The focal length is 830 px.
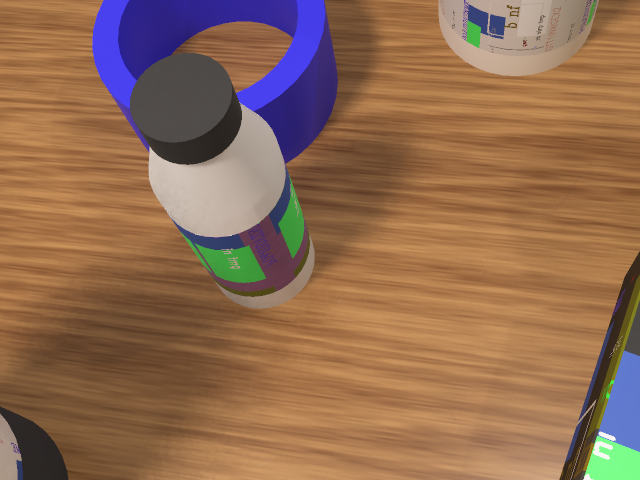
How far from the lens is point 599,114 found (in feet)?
1.170

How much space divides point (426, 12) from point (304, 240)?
0.139m

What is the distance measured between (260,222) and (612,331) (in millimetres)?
132

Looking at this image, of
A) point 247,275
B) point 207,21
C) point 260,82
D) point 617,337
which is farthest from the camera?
point 207,21

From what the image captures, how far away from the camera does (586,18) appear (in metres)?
0.349

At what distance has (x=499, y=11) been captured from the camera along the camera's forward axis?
33.2cm

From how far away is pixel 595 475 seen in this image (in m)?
0.237

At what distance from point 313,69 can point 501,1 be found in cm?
7.9

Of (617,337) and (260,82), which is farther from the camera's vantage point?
(260,82)

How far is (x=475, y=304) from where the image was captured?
1.084 feet

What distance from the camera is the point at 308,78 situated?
0.334 metres

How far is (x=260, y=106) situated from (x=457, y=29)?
9.9 centimetres

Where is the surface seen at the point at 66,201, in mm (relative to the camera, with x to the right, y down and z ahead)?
(-114, -17, 373)

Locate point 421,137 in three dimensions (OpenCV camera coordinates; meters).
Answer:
(0.044, -0.045, 0.363)

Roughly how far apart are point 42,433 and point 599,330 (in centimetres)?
22.0

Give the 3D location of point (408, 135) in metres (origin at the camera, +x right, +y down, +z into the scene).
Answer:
(0.039, -0.046, 0.364)

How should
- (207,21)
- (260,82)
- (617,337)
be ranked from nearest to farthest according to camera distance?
(617,337) < (260,82) < (207,21)

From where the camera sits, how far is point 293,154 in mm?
364

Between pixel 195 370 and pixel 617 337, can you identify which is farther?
pixel 195 370

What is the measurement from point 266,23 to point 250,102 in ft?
0.291

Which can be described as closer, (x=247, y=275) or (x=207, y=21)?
(x=247, y=275)

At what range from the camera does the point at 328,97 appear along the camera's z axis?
14.30 inches

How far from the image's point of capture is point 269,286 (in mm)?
320
